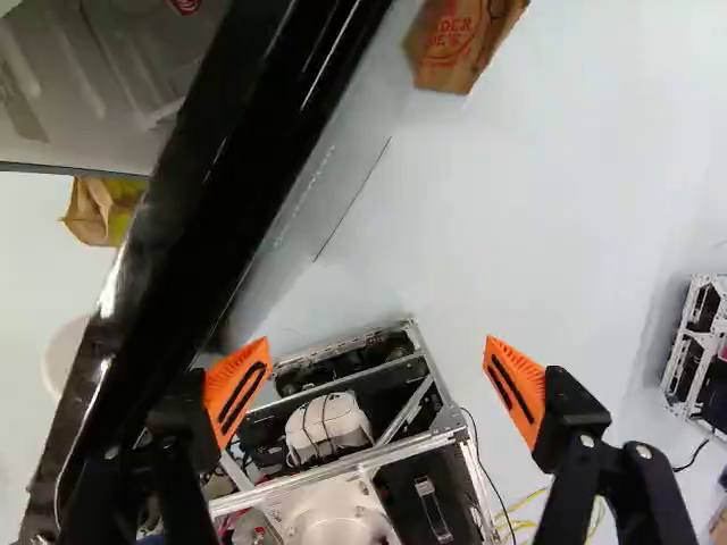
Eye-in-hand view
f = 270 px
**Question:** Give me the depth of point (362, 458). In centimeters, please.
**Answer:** 46.0 centimeters.

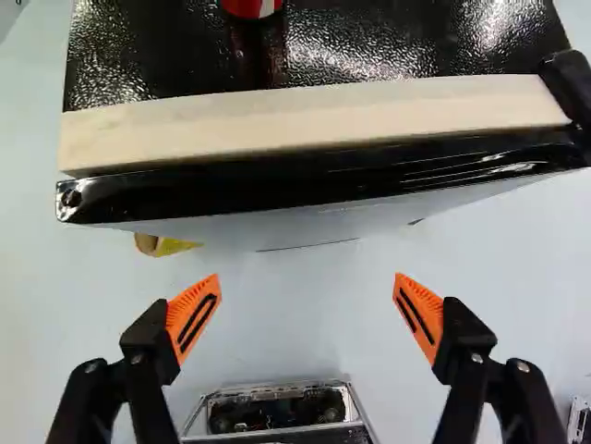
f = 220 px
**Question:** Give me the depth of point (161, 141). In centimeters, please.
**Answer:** 17.7 centimeters.

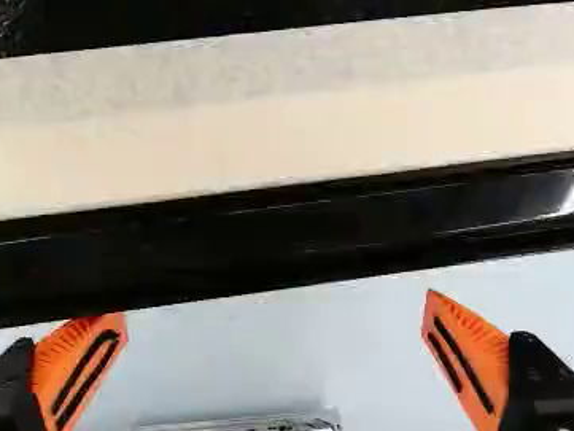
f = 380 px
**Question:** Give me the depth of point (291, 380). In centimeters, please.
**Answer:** 96.6 centimeters.

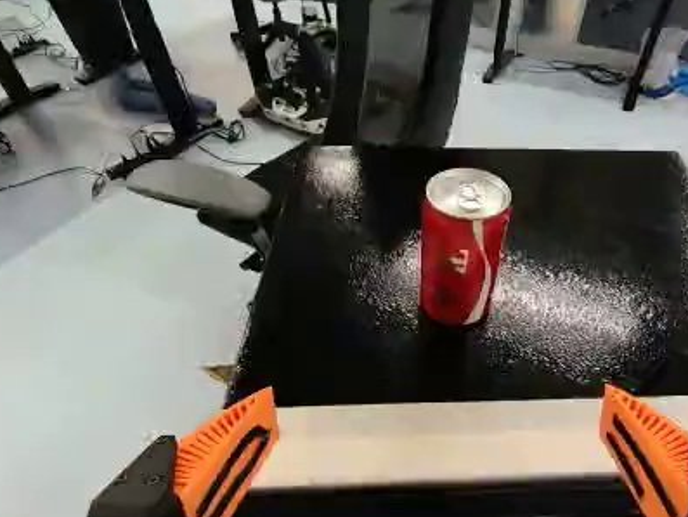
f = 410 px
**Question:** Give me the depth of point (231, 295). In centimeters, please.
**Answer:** 146.7 centimeters.

